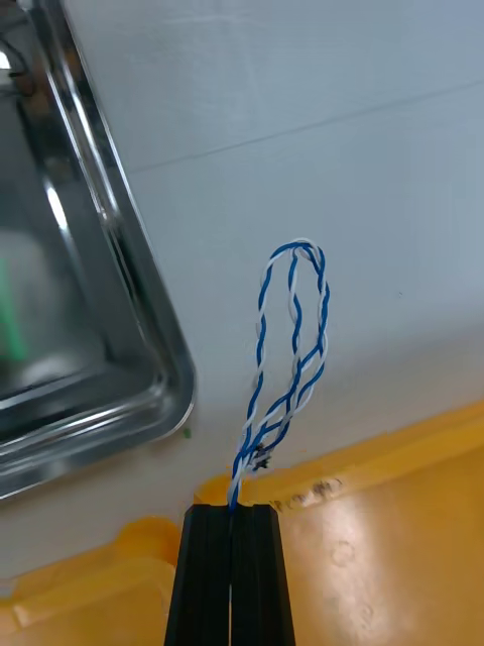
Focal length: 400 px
the surface at (278, 62) camera distance (cm) = 29.2
the surface at (285, 292) camera range (cm) = 29.8
the surface at (280, 72) depth (from camera) (cm) = 29.2
measured depth of the surface at (283, 88) (cm) = 29.2
the surface at (281, 301) distance from lens (cm) = 29.8
camera-to-surface at (209, 493) distance (cm) = 28.5
